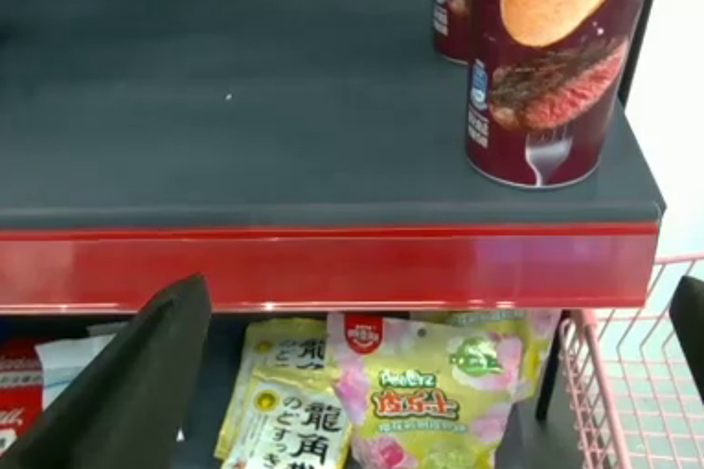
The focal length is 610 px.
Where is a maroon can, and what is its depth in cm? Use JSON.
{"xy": [554, 30], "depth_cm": 22.7}
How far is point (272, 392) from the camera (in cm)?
67.2
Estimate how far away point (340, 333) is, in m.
0.534
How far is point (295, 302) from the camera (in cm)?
28.2
